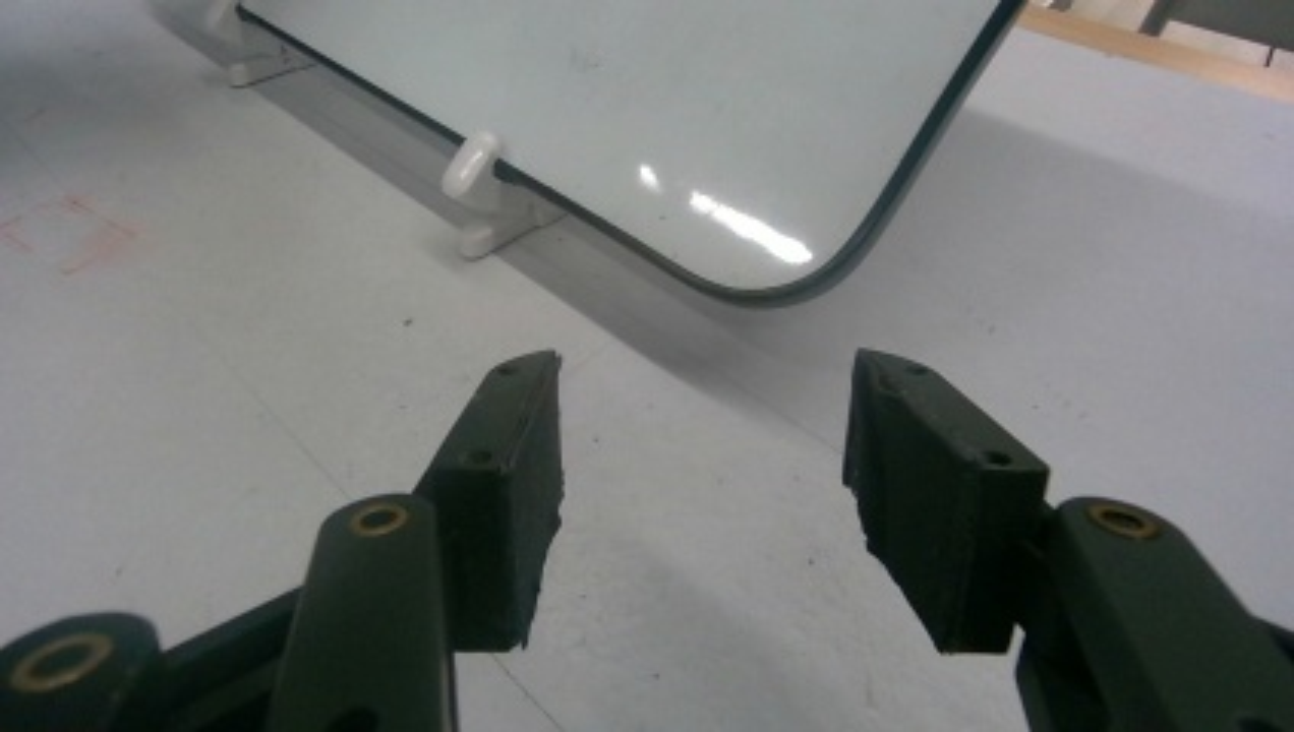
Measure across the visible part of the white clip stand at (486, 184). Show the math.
Physical size ≈ 3.5 cm
Endpoints: (464, 140), (513, 238)
Apparent size = √((513 - 464)² + (238 - 140)²) = 110 px
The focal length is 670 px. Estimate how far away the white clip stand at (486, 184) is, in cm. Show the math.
Depth = focal length · physical size / apparent size = 670 · 3.5 / 110 = 21.3 cm
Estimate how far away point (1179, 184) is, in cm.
25.1
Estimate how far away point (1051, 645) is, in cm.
6.6
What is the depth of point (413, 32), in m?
0.22
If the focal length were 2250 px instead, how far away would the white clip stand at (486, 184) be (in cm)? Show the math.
Depth = focal length · physical size / apparent size = 2250 · 3.5 / 110 = 71.6 cm
